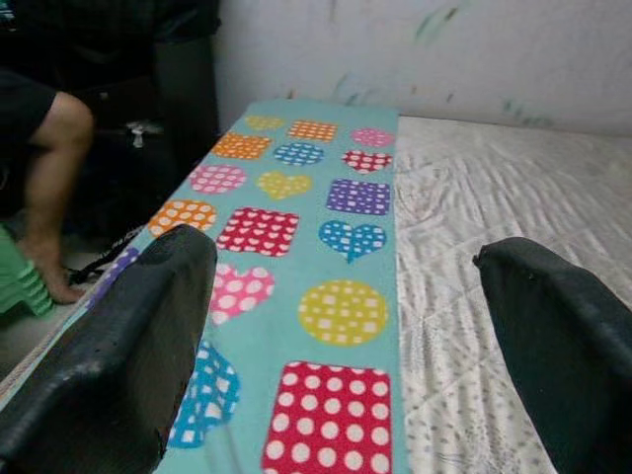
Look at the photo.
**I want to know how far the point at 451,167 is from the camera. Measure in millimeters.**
1048

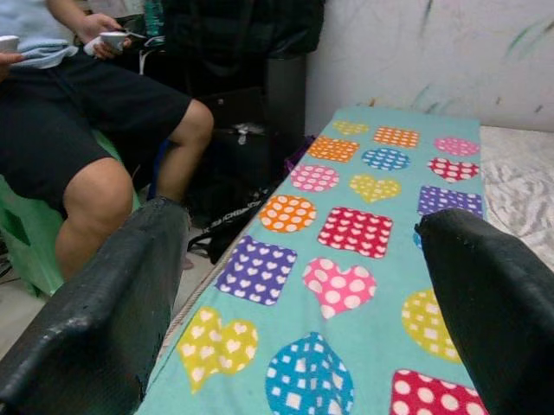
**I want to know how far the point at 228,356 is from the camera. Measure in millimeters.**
500

